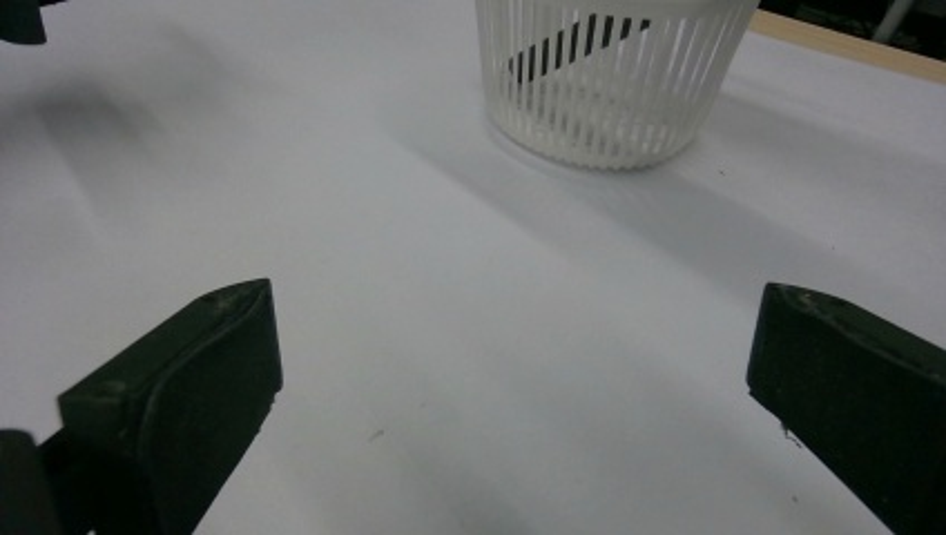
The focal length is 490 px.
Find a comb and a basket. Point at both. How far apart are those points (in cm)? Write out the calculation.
Comb: at (570, 45), depth ≈ 21.5 cm
Basket: at (607, 90), depth ≈ 22.1 cm
Offset in the image plane ≈ 2.6 cm
Depth offset = 22.1 - 21.5 = 0.6 cm
Straight-line distance = √(offset in the image plane² + depth offset²) = √(2.6² + 0.6²) = 2.7 cm
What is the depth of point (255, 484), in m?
0.164
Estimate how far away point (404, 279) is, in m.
0.220
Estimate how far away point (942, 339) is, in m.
0.189
